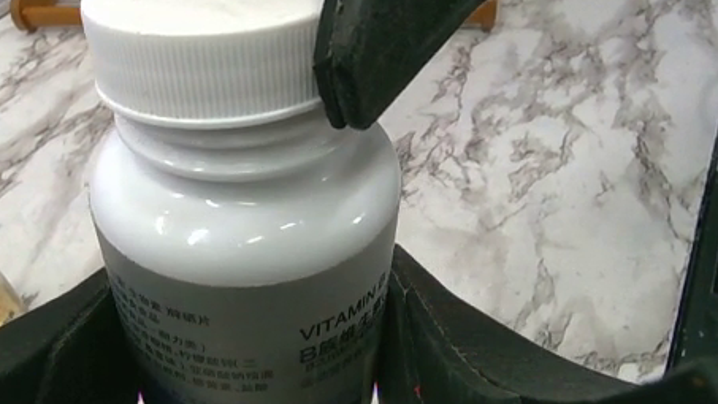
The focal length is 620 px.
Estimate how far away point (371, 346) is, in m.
0.109
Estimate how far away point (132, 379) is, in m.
0.123
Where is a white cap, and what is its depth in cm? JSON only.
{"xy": [200, 30], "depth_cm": 7.0}
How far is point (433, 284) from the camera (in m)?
0.114
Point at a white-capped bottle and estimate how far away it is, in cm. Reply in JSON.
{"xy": [246, 213], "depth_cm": 8.3}
